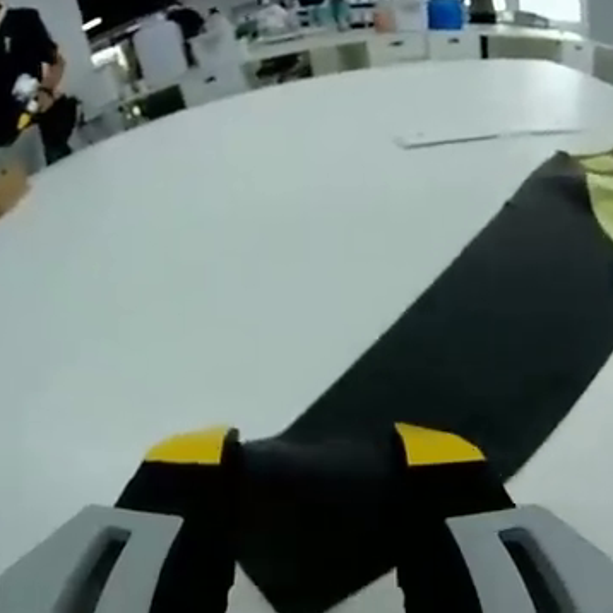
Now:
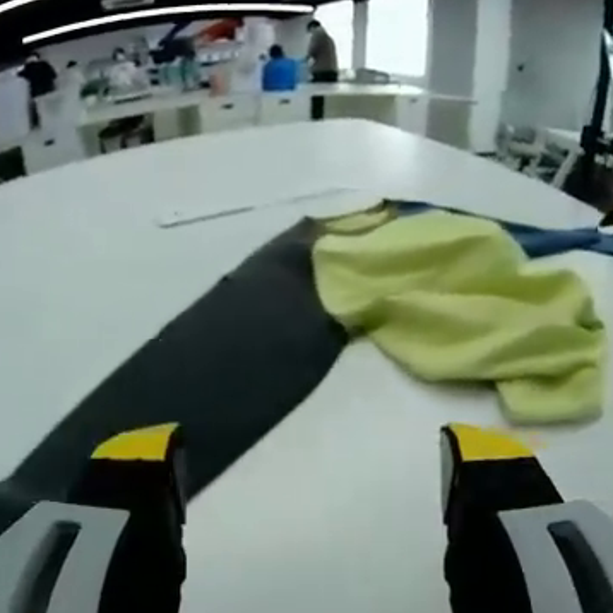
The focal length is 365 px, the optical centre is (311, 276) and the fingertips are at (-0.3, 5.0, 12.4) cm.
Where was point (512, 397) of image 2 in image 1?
out of view
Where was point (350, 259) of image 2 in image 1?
out of view
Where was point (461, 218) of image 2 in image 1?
out of view
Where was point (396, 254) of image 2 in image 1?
out of view
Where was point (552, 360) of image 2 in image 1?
out of view
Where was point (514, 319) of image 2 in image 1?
out of view
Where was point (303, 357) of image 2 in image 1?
[608, 290]
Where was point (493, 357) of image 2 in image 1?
out of view
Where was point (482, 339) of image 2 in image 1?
out of view
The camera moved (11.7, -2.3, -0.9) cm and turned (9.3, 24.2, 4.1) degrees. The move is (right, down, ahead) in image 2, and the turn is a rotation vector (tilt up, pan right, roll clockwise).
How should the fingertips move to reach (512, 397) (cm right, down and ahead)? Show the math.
In image 1: out of view, so can't triangulate
Depth ≈ 21.2 cm
Right of the camera ≈ 13.8 cm
Down from the camera ≈ 8.3 cm
Offset = (right, down, depth) - fingertips = (13.8, 8.3, 21.2) - (-0.3, 5.0, 12.4) = (14.1, 3.3, 8.8) cm
Between the fingers? no
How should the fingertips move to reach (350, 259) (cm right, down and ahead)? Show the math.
In image 1: out of view, so can't triangulate
Depth ≈ 32.8 cm
Right of the camera = (x - centre x) · depth / focal length = (350 - 311) · 32.8 / 365 = 3.5 cm
Down from the camera = (y - centre y) · depth / focal length = (259 - 276) · 32.8 / 365 = -1.5 cm
Offset = (right, down, depth) - fingertips = (3.5, -1.5, 32.8) - (-0.3, 5.0, 12.4) = (3.8, -6.5, 20.4) cm
Between the fingers? no
